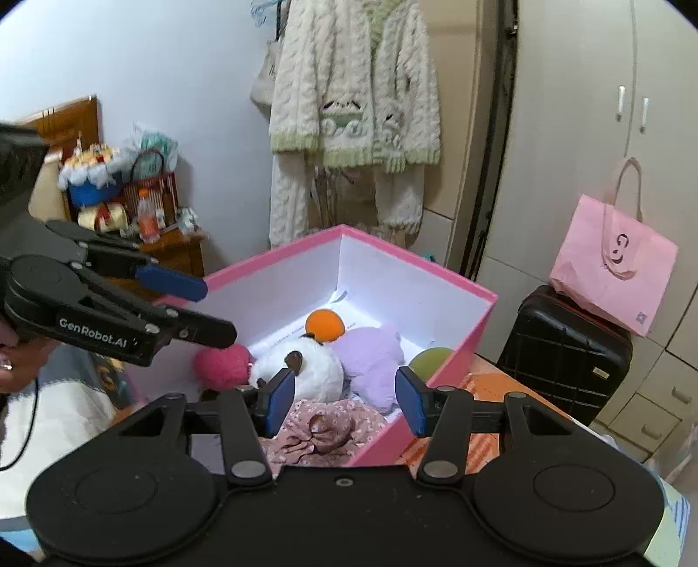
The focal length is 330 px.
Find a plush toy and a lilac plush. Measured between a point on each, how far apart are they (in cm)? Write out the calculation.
Plush toy: at (316, 365), depth ≈ 25.9 cm
Lilac plush: at (369, 353), depth ≈ 32.0 cm
Difference in the image plane ≈ 4.8 cm
Depth difference = 32.0 - 25.9 = 6.1 cm
Straight-line distance = sqrt(difference in the image plane^2 + depth difference^2) = sqrt(4.8^2 + 6.1^2) = 7.8 cm
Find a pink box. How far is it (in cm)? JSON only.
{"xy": [345, 270], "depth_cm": 41.6}
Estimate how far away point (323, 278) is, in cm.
40.6
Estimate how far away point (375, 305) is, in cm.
40.4
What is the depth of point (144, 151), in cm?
90.7
